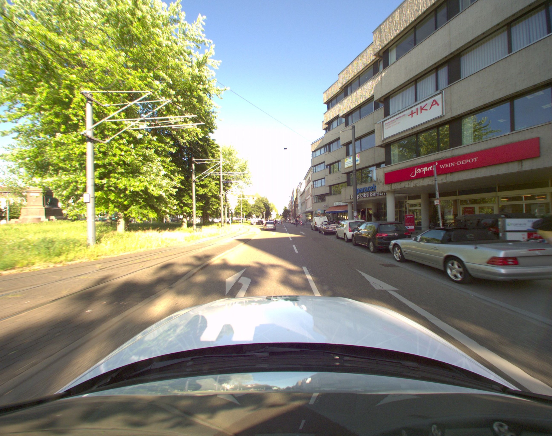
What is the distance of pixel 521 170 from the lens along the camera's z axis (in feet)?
33.5

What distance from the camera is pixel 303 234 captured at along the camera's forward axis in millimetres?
20737

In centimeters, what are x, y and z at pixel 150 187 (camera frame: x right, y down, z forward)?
(-744, -168, 1191)

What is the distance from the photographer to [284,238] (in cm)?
1638

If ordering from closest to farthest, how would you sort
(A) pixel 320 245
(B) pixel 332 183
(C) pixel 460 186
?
(A) pixel 320 245 → (C) pixel 460 186 → (B) pixel 332 183

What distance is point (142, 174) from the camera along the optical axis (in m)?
12.5

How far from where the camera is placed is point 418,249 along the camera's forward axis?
6406 mm

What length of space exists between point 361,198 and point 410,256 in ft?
64.1

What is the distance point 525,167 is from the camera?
10.0 meters

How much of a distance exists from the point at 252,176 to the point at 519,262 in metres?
50.1

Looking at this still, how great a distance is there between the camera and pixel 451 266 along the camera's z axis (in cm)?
525

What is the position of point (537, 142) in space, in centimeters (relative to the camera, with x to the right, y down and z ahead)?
(1201, -340, 962)

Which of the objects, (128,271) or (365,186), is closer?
(128,271)

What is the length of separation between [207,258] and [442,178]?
1475 centimetres

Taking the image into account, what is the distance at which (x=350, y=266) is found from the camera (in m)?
6.74

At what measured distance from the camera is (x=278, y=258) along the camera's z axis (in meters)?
8.13

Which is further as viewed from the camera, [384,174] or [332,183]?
[332,183]

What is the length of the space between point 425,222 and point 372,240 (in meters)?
13.1

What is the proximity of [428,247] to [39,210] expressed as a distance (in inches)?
1934

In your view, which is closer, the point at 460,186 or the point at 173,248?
the point at 173,248

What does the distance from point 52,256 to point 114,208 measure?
685cm

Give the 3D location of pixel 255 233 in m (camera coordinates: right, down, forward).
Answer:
(-2.79, 1.84, 23.59)

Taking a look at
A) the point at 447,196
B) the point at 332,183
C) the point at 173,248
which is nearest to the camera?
the point at 173,248
